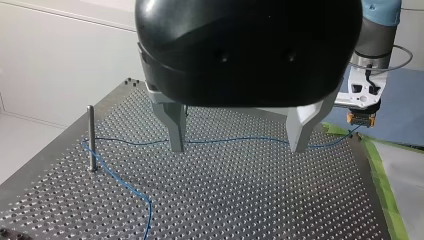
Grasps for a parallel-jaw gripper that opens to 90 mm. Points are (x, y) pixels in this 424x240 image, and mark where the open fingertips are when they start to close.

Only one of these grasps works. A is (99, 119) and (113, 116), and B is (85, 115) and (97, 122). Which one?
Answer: B

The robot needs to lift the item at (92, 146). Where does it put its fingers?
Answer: [[75, 119], [105, 119]]

